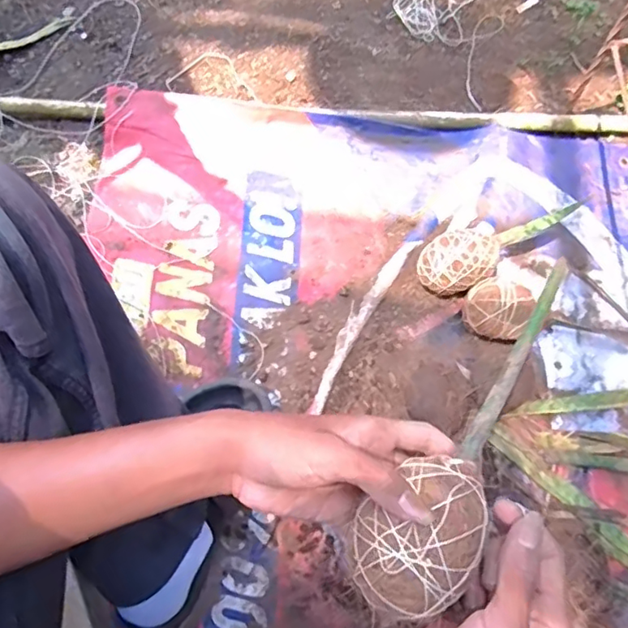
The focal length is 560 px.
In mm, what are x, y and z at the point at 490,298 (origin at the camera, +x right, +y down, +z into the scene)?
(198, -18, 627)

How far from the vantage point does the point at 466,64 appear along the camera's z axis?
0.842 metres

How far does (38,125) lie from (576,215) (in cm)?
74.1

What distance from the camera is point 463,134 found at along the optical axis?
0.764 metres

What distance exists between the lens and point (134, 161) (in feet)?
2.485

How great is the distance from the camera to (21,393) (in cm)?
33.2

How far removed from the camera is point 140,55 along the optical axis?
32.85 inches

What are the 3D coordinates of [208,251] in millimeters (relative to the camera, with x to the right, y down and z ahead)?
(-136, -81, 722)

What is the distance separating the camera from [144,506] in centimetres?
31.1

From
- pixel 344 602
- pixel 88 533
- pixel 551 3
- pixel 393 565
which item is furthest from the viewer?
pixel 551 3

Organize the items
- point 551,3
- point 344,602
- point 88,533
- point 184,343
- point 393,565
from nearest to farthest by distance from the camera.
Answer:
point 393,565 < point 88,533 < point 344,602 < point 184,343 < point 551,3

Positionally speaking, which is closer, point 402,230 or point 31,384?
point 31,384

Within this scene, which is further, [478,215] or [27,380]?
[478,215]

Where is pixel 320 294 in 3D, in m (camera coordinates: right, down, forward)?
(0.008, -0.024, 0.695)

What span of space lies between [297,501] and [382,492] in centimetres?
6.7

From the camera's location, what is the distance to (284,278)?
70.0 centimetres

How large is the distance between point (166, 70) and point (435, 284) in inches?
20.12

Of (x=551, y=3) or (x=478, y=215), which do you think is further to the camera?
(x=551, y=3)

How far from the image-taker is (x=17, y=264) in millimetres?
331

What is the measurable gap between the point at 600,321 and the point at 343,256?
327 mm

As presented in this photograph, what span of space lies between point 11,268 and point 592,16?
0.925 m

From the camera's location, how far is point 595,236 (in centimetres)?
73.6

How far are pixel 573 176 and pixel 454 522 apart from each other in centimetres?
62.9
